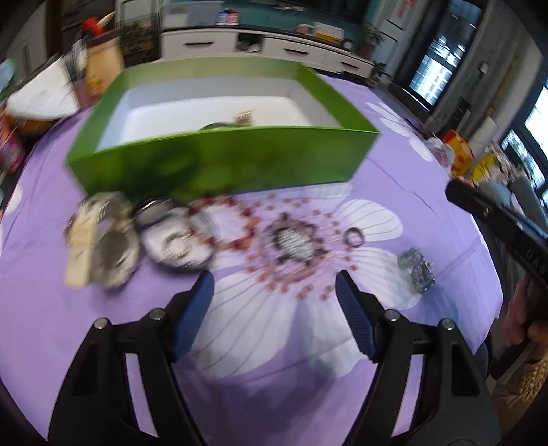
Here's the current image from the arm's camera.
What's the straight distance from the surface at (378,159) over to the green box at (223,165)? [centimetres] I get 24.5 centimetres.
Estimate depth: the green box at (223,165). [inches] About 6.1 inches.
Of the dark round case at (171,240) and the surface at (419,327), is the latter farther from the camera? No
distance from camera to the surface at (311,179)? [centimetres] It's 21.2 centimetres away.
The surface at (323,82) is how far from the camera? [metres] 0.237 metres or so.
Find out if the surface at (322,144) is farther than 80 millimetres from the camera Yes
